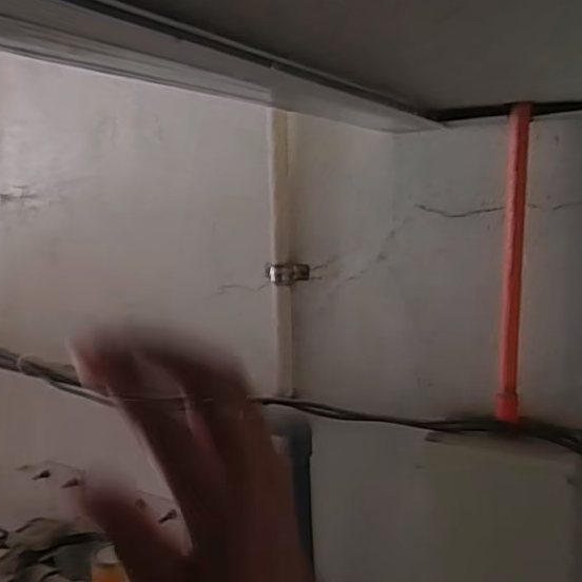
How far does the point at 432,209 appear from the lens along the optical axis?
717 millimetres

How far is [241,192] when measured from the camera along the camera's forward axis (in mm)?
877

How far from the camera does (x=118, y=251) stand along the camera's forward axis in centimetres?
105.1

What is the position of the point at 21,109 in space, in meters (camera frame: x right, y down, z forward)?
(-0.453, -0.305, 1.104)

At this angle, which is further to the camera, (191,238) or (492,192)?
(191,238)

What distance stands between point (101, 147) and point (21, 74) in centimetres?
19.5

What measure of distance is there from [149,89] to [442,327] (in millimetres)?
583

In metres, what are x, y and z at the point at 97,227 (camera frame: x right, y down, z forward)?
(-0.319, -0.105, 1.066)

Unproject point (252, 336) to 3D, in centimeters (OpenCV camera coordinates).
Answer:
(-5.3, 6.4, 87.2)

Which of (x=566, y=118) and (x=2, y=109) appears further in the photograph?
(x=2, y=109)

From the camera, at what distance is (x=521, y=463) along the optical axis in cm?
64.7

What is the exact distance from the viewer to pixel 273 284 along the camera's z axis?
32.86 inches

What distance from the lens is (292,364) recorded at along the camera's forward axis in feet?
2.833

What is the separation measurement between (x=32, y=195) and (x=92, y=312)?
22.7 centimetres

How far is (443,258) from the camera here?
709 millimetres

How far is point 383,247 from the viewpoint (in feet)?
2.488

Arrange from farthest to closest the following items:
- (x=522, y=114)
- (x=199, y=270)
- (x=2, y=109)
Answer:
(x=2, y=109) > (x=199, y=270) > (x=522, y=114)

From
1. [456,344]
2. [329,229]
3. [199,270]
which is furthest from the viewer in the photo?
[199,270]

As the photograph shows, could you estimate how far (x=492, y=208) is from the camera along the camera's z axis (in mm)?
674

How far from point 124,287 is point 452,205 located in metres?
0.582

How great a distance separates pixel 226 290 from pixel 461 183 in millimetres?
374

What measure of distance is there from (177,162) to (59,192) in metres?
0.259

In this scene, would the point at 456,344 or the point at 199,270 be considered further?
the point at 199,270
